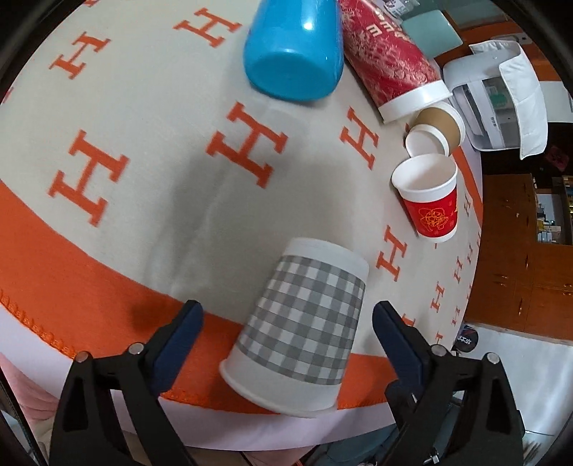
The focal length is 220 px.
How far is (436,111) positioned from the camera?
0.616 ft

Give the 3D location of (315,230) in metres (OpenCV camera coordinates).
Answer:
(0.022, -0.010, 0.162)

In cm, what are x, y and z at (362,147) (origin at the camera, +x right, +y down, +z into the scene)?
(7.2, -8.9, 18.2)

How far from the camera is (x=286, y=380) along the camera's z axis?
9.0cm

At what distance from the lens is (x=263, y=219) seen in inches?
5.56

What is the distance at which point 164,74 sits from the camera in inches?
3.85

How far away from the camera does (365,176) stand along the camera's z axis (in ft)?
0.609

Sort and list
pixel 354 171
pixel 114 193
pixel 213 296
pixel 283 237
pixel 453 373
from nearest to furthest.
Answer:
pixel 453 373
pixel 114 193
pixel 213 296
pixel 283 237
pixel 354 171

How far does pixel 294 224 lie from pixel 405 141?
0.192 meters

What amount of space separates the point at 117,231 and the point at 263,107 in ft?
0.410

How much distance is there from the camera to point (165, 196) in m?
0.111

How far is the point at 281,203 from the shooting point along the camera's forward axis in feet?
0.482

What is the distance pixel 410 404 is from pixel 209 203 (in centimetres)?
19.7

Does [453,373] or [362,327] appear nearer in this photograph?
[453,373]

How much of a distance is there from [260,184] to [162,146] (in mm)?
68

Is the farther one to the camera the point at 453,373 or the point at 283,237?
the point at 283,237

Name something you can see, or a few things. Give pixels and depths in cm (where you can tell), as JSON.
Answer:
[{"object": "tall red cup", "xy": [390, 61]}, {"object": "blue cup", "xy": [293, 47]}, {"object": "small red cup", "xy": [429, 200], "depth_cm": 16.6}, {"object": "grey-checked paper cup", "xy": [304, 322]}, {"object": "brown cup", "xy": [440, 125], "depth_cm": 18.0}, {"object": "white appliance", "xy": [497, 93]}]

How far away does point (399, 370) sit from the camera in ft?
0.235
